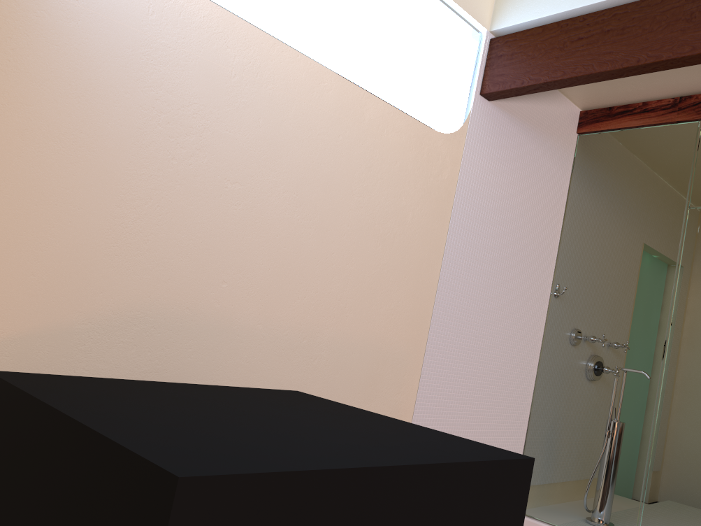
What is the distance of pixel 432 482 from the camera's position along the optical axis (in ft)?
3.54

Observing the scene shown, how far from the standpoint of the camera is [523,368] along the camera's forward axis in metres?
3.46

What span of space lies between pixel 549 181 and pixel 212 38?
7.28ft

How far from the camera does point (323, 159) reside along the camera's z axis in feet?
7.71

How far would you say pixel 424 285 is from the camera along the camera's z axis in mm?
2804

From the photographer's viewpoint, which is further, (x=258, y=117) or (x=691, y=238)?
(x=691, y=238)

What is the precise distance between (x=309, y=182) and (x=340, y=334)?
609 millimetres

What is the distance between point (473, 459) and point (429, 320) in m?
1.66

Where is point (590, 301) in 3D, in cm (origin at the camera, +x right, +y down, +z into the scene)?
(134, 21, 345)

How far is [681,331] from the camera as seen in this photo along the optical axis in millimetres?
3090

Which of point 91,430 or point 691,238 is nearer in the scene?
point 91,430

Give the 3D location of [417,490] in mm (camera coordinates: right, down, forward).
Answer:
(116, 392, 1052)

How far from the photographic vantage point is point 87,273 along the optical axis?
174 centimetres

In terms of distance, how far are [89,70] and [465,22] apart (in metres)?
1.90

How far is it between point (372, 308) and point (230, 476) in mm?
1812

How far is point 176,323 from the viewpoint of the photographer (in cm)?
194

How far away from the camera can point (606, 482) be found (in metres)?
3.18

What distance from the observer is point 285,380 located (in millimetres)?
2266

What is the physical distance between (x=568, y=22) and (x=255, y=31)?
149cm

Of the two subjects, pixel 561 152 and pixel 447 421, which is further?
pixel 561 152

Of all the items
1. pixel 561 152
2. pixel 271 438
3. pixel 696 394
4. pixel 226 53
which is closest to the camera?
pixel 271 438

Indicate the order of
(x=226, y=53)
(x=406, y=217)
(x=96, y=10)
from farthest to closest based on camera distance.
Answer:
1. (x=406, y=217)
2. (x=226, y=53)
3. (x=96, y=10)

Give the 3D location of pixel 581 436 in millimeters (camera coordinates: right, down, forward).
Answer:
(1249, 940, 3320)
